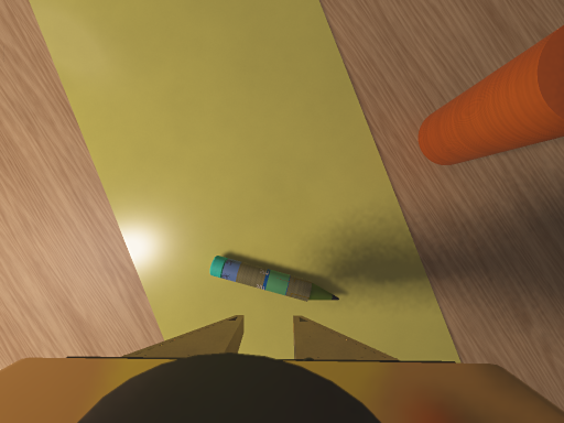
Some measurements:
I want to know how far point (402, 140) is from the cylinder near (501, 108). 7.2 centimetres
Estimate the camera's range to the cylinder near (501, 108). 10.7 centimetres
What's farther from the viewpoint: point (264, 400) or the marker near (269, 280)? the marker near (269, 280)
Report the point-to-point distance between the marker near (269, 280) and point (301, 76). 14.7 centimetres
Checking: how far is point (542, 326) from point (264, 400)? 24.3 centimetres
Judge whether point (73, 216) lies more than 12 centimetres away from the camera. Reply YES or NO. YES
How far into the scene is point (301, 76), counting from the camera? 18.0 centimetres
